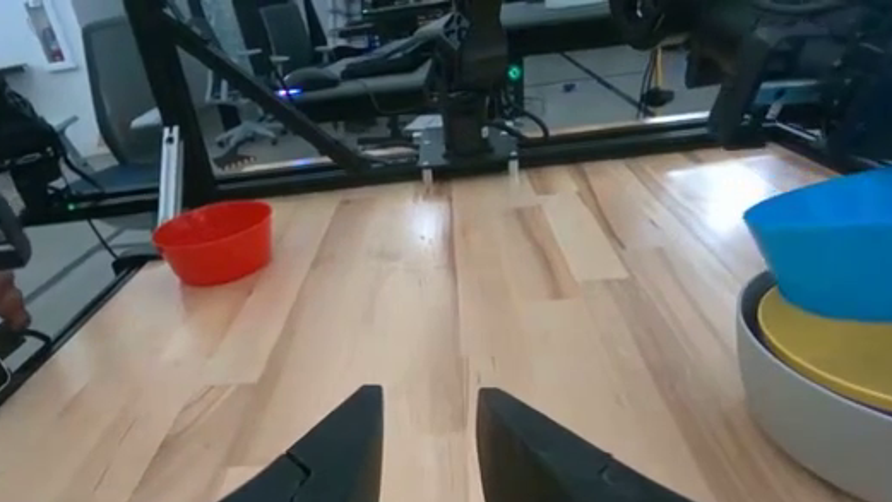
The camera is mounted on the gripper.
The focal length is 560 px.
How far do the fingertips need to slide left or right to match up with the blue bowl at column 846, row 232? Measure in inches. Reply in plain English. The arm's lateral step to align the jaws with the blue bowl at column 846, row 232 is 6.4 inches to the right.
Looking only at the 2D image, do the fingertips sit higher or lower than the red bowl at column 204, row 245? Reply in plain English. The fingertips are lower in the 2D image.
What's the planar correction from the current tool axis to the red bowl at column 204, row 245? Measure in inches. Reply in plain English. To line the gripper up with the red bowl at column 204, row 245 in its own frame, it should move 7.0 inches to the left and 2.6 inches down.
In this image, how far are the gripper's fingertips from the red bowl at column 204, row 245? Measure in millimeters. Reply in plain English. The straight-line distance between the gripper tips and the red bowl at column 204, row 245 is 439 millimeters.
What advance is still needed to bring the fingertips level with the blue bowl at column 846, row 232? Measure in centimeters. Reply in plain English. The axial distance from the jaws to the blue bowl at column 846, row 232 is 11.0 centimeters.
